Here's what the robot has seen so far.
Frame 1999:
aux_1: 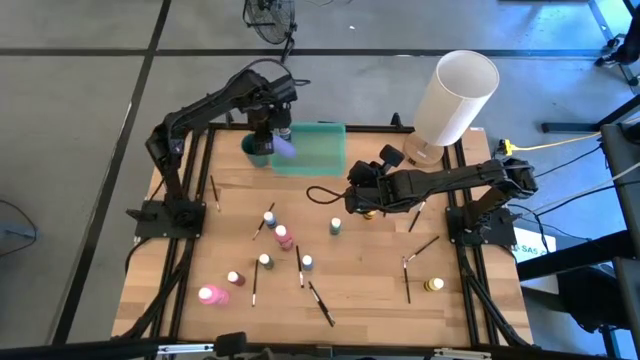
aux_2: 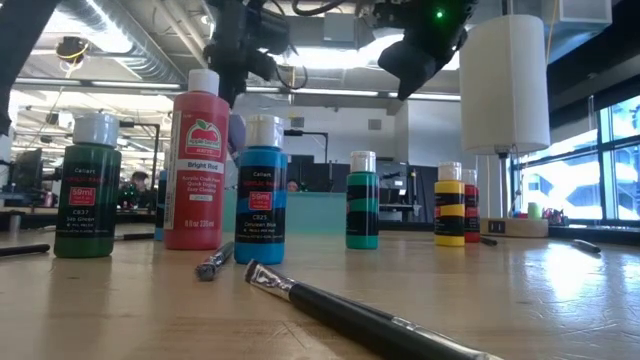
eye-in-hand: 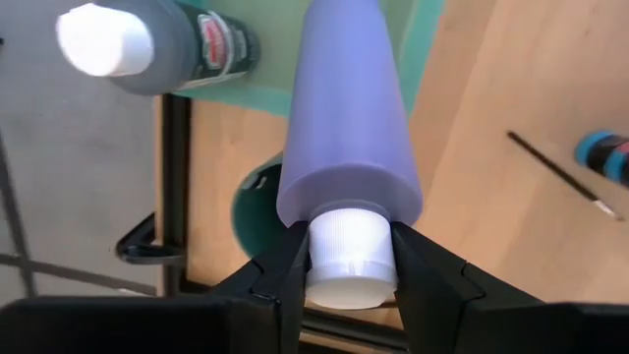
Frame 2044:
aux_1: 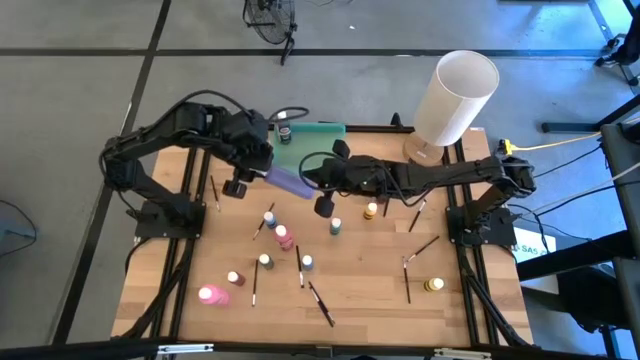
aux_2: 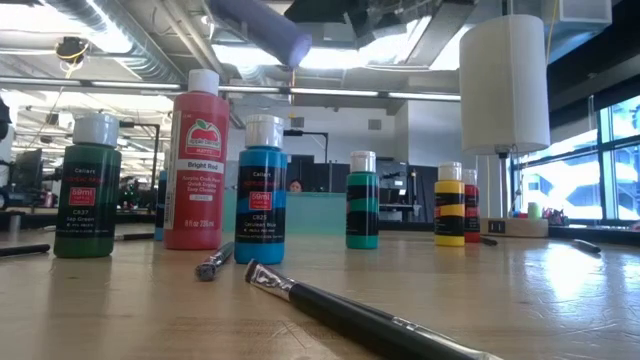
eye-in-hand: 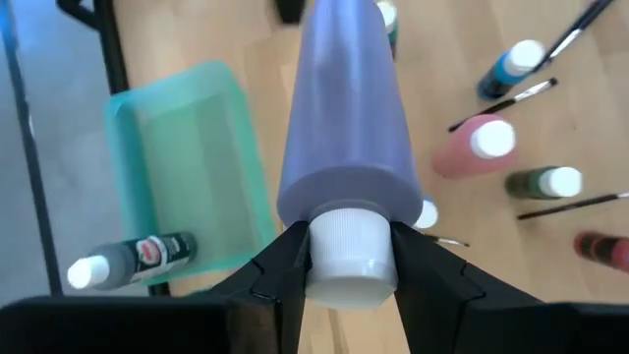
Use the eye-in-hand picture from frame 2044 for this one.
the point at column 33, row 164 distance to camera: 1.557 meters.
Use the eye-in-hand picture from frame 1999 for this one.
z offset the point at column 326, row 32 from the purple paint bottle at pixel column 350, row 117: 0.040 meters.
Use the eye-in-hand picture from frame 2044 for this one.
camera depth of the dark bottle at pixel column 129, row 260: 0.336 meters.
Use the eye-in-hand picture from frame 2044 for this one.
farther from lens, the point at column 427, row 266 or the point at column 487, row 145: The point at column 487, row 145.
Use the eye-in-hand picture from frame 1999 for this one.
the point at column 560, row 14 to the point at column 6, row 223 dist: 2.048 meters.
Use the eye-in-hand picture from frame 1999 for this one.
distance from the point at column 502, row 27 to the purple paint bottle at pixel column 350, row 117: 0.218 meters.
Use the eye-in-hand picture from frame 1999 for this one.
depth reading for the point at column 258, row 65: 0.281 meters.
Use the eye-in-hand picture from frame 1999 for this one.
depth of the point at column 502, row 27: 0.250 meters.
